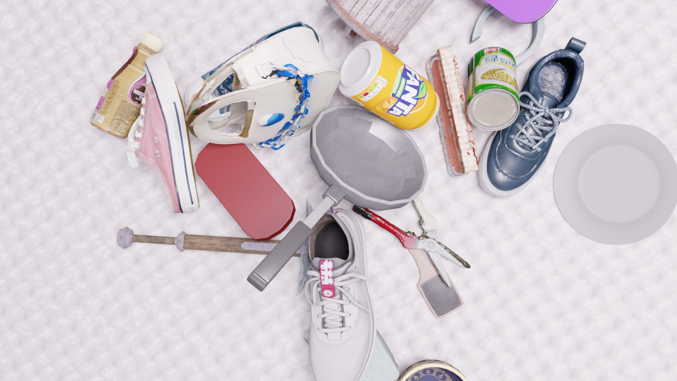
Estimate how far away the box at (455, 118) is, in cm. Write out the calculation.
Edges: (438, 48), (466, 174)
True span parallel to the image plane ≈ 18.7 cm
Span in the image = √((466 - 438)² + (174 - 48)²) = 129 px
Focal length ≈ 490 px
Depth = focal length × true span / span in the image = 490 × 18.7 / 129 = 71.0 cm
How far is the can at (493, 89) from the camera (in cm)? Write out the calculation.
Edges: (493, 46), (493, 131)
True span parallel to the image plane ≈ 11.6 cm
Span in the image = 131 - 46 = 85 px
Depth = focal length × true span / span in the image = 490 × 11.6 / 85 = 66.9 cm
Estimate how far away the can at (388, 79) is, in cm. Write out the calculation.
Edges: (345, 58), (432, 118)
True span parallel to the image plane ≈ 14.7 cm
Span in the image = √((432 - 345)² + (118 - 58)²) = 106 px
Depth = focal length × true span / span in the image = 490 × 14.7 / 106 = 68.0 cm
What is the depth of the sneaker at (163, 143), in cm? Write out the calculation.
Edges: (151, 55), (176, 213)
True span parallel to the image plane ≈ 23.9 cm
Span in the image = √((176 - 151)² + (213 - 55)²) = 160 px
Depth = focal length × true span / span in the image = 490 × 23.9 / 160 = 73.2 cm
